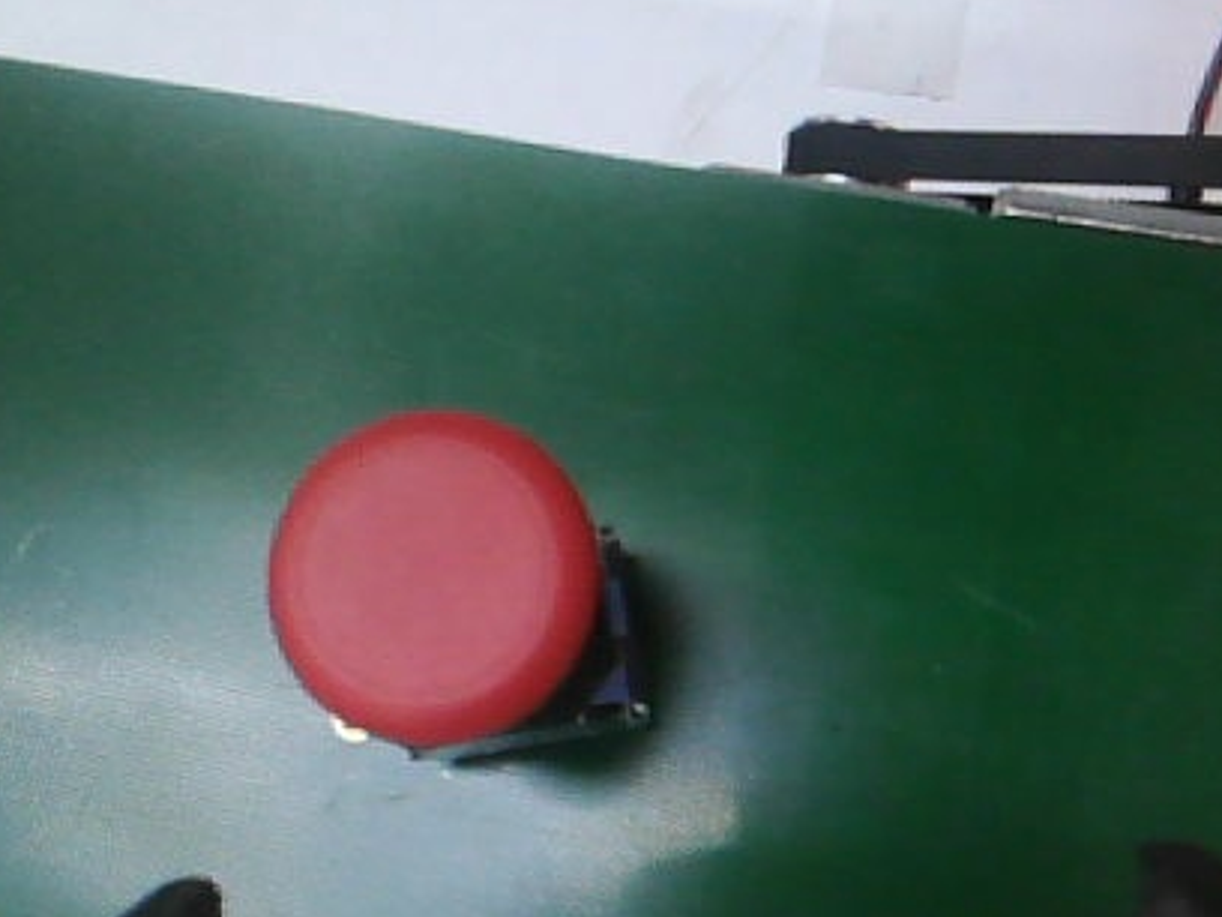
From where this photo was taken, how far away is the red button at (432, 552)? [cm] roughly 16.6cm
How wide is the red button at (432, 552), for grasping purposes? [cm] roughly 3.8cm
